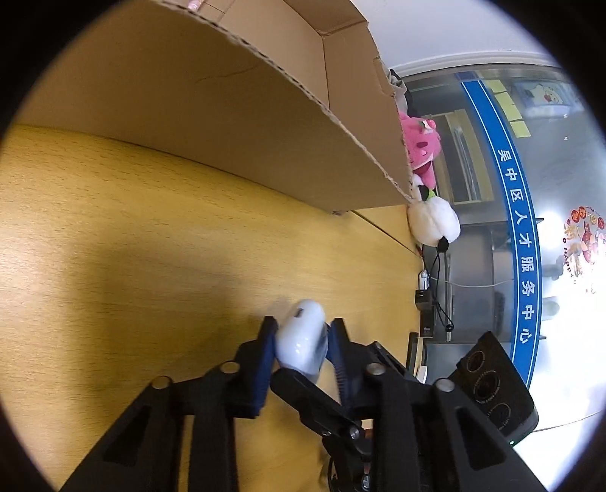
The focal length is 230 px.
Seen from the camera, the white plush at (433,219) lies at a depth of 46 cm.
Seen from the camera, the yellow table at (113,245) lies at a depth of 8 cm.
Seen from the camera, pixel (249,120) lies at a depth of 7 cm.
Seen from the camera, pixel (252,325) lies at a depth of 14 cm.
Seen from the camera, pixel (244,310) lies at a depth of 14 cm.
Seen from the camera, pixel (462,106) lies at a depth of 62 cm.
